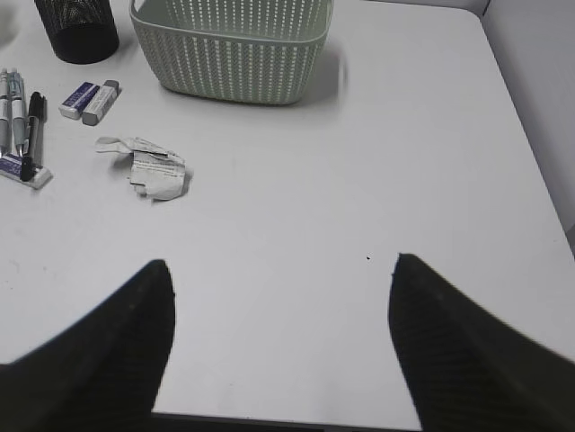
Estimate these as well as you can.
Prompt: Can you confirm the basket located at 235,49 lies to the right of the end effector? (yes/no)
Response: no

Prompt: How far should I advance the hand so its fingertips are level with the basket (centimeters)? Digits only.
Response: 35.7

Prompt: in my own camera frame should I move up or down so I'm pointing straight at the basket
Response: up

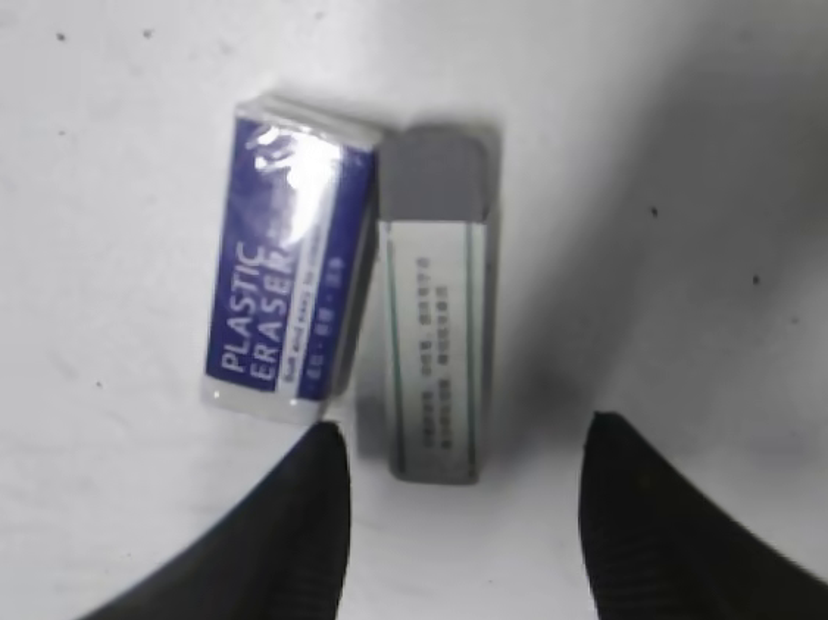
Prompt: in my own camera frame should I move up or down so I'm pointing straight at the grey-white sleeved block located at 437,340
Response: up

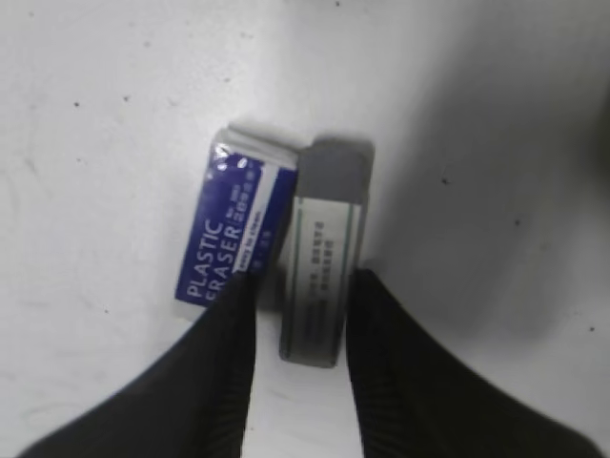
Prompt: in my own camera frame should I move up or down so I'm pointing straight at the grey eraser located at 322,263
Response: up

